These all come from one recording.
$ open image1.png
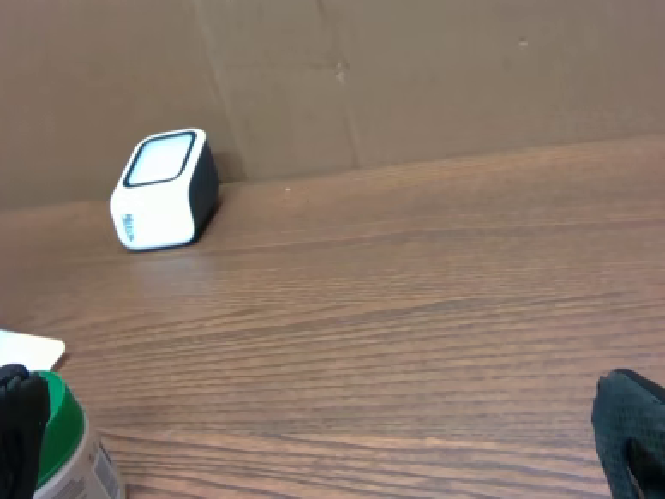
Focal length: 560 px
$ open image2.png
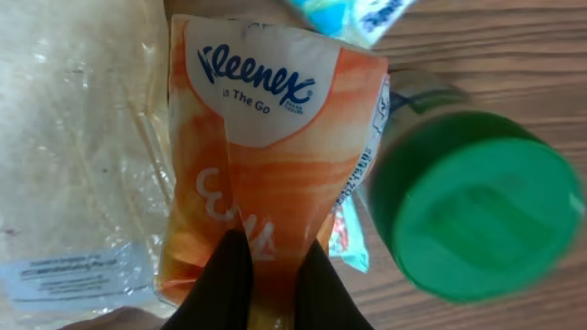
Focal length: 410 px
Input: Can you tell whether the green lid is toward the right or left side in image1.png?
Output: left
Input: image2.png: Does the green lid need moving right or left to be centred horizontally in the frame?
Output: left
